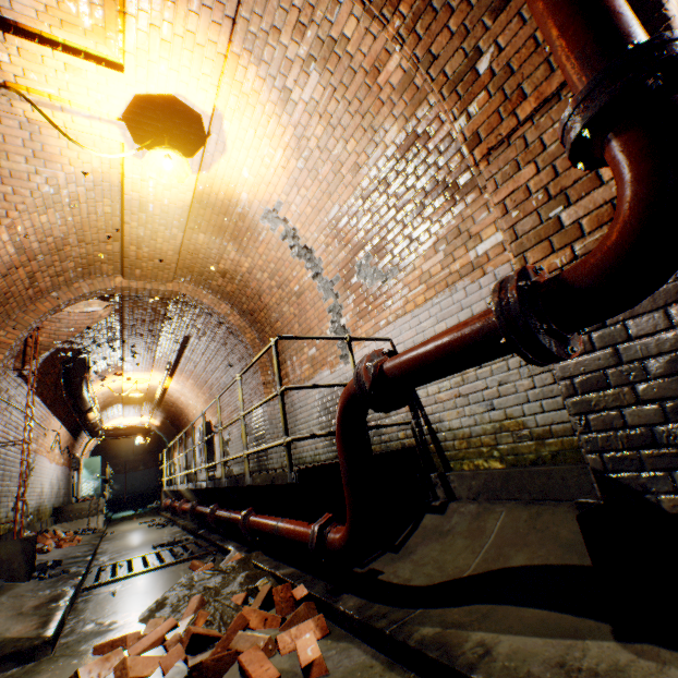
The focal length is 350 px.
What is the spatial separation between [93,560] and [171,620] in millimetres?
5166

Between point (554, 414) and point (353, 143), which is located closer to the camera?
point (554, 414)

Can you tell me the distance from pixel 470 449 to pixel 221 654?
234 cm

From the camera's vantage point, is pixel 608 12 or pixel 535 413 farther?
pixel 535 413

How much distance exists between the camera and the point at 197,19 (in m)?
3.00

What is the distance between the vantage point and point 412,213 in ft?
11.9

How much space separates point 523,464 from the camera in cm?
273

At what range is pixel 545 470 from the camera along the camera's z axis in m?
2.48

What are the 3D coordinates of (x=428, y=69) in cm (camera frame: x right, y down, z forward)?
(61, -184, 239)

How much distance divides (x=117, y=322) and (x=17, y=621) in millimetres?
6328

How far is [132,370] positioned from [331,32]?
1120 centimetres

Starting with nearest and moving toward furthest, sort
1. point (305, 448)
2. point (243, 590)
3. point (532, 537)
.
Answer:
point (532, 537) < point (243, 590) < point (305, 448)

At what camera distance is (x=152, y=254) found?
5882 mm

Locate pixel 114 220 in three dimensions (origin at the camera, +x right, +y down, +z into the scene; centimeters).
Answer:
(-329, -174, 513)

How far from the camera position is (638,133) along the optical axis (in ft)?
3.37

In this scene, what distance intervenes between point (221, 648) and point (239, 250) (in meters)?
5.10

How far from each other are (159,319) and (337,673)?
26.3 feet

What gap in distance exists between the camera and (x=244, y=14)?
3.10m

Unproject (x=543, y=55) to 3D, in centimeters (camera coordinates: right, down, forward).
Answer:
(111, -154, 191)

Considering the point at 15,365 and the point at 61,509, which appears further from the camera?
the point at 61,509

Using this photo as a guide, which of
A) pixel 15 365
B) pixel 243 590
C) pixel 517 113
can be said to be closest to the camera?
pixel 517 113

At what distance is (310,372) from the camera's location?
19.1 ft

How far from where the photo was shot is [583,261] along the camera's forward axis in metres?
1.17
